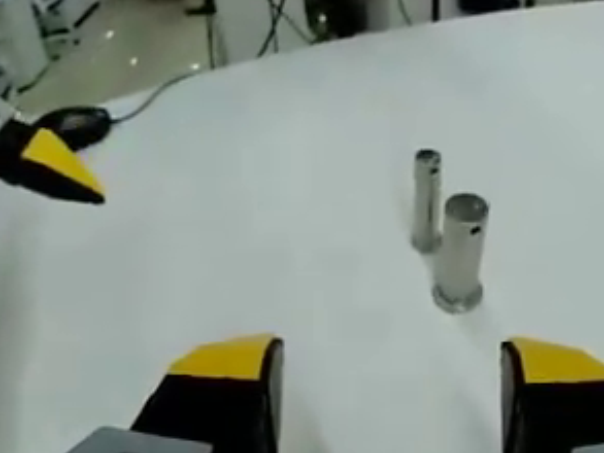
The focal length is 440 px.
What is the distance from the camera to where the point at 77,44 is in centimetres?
334.7

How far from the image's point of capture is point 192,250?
10.85 inches

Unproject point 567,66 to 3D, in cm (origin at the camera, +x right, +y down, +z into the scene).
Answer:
(27.1, -15.9, 36.7)

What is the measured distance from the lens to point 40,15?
273.4cm

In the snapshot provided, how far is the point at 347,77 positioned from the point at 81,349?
33.5 cm

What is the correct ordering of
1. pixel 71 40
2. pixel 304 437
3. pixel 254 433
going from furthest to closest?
pixel 71 40 > pixel 304 437 > pixel 254 433

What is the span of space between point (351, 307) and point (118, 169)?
9.67 inches

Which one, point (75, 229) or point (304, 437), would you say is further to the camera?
point (75, 229)

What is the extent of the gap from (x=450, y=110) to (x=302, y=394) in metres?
0.262

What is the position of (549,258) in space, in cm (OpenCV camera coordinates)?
(13.8, 2.2, 21.9)

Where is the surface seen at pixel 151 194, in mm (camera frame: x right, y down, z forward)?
(-117, -21, 325)

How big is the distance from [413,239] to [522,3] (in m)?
2.145

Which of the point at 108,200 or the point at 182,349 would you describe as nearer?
the point at 182,349

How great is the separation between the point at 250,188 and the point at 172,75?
92.43 inches

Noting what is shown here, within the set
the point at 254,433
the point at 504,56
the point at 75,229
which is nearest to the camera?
the point at 254,433

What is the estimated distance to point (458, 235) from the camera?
0.581 ft

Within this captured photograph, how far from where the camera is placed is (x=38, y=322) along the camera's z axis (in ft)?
0.815

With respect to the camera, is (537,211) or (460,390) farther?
(537,211)

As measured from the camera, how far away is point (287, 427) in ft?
0.609

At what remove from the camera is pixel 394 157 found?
30.9cm

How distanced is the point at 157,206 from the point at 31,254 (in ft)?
0.376

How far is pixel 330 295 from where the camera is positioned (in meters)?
0.234

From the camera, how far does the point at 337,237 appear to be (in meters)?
0.264
